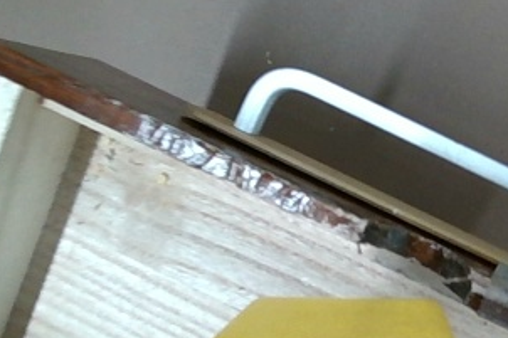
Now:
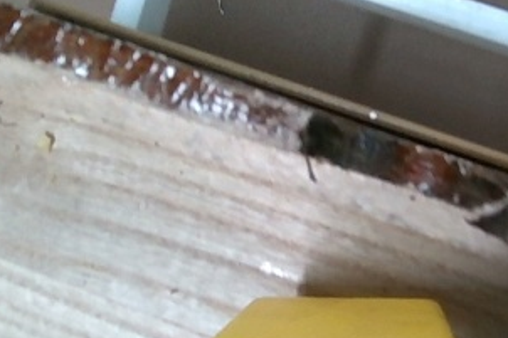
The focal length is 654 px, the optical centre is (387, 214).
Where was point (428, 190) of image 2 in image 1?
[423, 263]
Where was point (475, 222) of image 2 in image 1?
[447, 284]
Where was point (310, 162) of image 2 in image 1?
[360, 245]
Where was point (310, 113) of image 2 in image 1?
[366, 221]
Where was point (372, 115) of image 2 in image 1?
[395, 211]
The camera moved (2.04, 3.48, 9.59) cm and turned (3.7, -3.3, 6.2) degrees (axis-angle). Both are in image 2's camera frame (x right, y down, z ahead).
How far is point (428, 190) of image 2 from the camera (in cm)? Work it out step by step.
Same point in image 1: (423, 263)
Lens distortion: small
Without the rotation = (423, 263) rotated by (-3.7, 3.3, -6.2) degrees = (469, 300)
Parallax in y = 300 - 190 = 110 px
Pixels from centre = 300 - 214 = 86 px
Depth = (focal length * move down - pixels from centre * move ahead) / parallax = (654 * 3.48 - 86 * 9.59) / 110 = (2275.92 - 824.74) / 110 = 1451.18 / 110 = 13.2 cm
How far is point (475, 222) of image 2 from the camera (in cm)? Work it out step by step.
Same point in image 1: (447, 284)
Lens distortion: small
Without the rotation = (447, 284) rotated by (-3.7, 3.3, -6.2) degrees = (496, 319)
Parallax in y = 319 - 222 = 97 px
Pixels from centre = 319 - 214 = 105 px
Depth = (focal length * move down - pixels from centre * move ahead) / parallax = (654 * 3.48 - 105 * 9.59) / 97 = (2275.92 - 1006.95) / 97 = 1268.97 / 97 = 13.1 cm
